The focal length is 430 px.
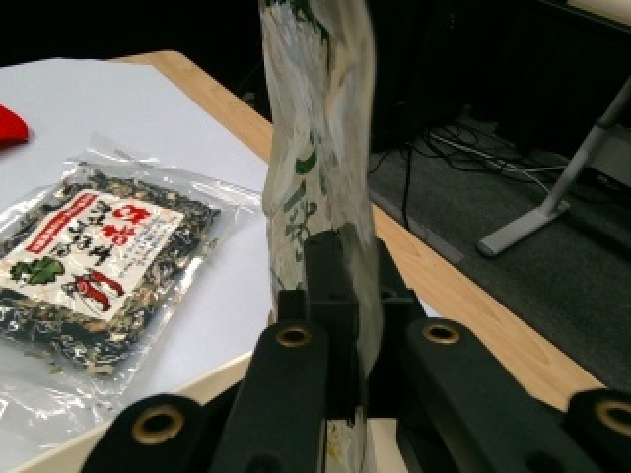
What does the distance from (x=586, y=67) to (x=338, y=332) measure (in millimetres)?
1958

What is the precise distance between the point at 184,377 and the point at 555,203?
1585 millimetres

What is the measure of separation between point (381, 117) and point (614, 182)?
0.993m

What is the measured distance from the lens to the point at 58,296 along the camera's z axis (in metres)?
0.296

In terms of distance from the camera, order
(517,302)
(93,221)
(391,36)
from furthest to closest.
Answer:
(391,36) → (517,302) → (93,221)

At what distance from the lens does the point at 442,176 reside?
5.669ft

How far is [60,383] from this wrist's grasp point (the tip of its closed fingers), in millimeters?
240

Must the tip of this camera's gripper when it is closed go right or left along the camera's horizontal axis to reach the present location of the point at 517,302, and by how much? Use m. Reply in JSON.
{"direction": "right", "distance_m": 0.598}

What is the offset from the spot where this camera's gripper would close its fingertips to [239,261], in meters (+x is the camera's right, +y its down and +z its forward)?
(-0.070, 0.014, 0.251)

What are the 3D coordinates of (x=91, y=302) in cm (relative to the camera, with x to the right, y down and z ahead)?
(-15.9, 4.7, 29.8)

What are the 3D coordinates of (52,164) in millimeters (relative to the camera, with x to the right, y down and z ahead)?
(-263, -72, 419)

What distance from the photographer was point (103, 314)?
0.293 metres

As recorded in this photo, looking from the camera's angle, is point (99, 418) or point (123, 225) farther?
point (123, 225)

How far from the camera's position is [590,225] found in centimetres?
162.6

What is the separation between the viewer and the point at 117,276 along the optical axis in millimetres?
316

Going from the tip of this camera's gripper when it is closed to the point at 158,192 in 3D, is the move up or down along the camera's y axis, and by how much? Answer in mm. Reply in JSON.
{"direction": "up", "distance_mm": 47}

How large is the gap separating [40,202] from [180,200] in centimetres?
11.8

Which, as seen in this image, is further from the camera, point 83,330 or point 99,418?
point 83,330

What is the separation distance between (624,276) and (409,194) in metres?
0.755

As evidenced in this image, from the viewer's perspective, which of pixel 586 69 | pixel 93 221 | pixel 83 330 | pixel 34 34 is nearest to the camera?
pixel 83 330

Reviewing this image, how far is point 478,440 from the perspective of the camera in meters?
0.050

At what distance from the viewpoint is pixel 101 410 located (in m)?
0.256

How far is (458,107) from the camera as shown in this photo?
200.6cm

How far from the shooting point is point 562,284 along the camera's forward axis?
4.517 ft

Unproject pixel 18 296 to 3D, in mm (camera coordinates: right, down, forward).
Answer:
(-207, 42, 292)

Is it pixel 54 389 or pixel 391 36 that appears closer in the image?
pixel 54 389

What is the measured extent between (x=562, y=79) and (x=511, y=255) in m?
0.795
